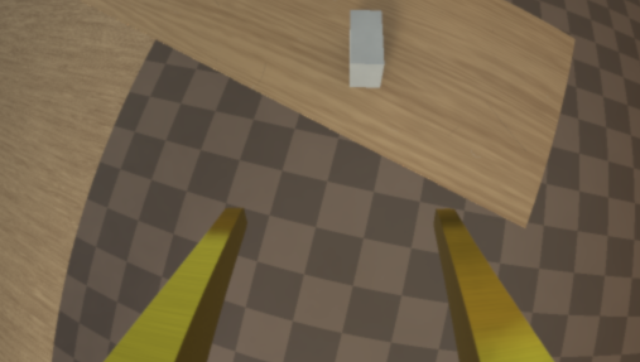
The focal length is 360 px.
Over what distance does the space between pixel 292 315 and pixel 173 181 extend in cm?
15.6

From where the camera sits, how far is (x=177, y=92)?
1.092 feet

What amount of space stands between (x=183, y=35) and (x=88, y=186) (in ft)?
3.550

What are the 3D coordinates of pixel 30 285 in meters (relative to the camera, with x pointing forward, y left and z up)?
(1.065, 1.132, -0.439)

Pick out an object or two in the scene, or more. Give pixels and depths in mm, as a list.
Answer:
- block (366,48): 287 mm

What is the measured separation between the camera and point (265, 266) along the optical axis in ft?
0.940

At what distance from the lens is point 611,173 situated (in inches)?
11.12

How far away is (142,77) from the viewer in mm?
341

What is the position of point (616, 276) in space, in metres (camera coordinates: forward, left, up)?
(0.257, -0.280, -0.103)

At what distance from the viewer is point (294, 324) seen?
27.3 centimetres

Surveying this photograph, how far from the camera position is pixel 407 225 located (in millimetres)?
288

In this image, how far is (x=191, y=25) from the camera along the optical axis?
1.159 feet

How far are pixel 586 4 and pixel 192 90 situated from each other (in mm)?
493

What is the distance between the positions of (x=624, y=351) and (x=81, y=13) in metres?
2.120

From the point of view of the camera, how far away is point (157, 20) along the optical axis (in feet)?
1.180
